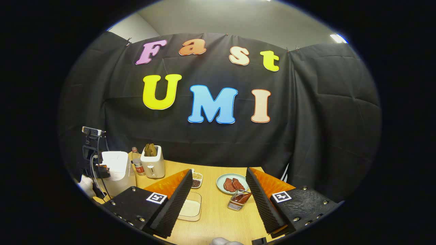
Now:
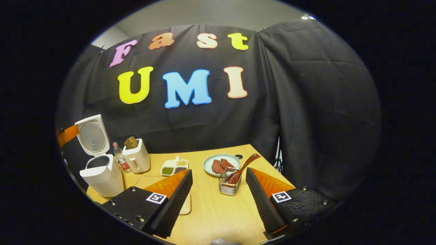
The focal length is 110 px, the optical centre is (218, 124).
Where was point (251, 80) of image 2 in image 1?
[276, 106]
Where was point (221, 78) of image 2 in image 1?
[248, 99]
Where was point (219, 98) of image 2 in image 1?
[243, 120]
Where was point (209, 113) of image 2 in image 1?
[230, 133]
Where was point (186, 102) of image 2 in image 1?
[209, 120]
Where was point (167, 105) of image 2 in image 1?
[190, 119]
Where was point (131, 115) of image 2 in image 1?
[153, 120]
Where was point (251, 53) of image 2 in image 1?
[280, 76]
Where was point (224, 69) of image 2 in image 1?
[253, 91]
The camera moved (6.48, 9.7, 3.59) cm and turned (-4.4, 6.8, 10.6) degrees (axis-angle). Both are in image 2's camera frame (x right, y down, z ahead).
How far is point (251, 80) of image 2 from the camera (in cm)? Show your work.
In image 1: (276, 106)
Lens distortion: too large to triangulate
Depth by eye ~ 85.1 cm
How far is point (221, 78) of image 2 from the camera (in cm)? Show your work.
In image 1: (248, 99)
Lens distortion: too large to triangulate
Depth by eye ~ 79.5 cm
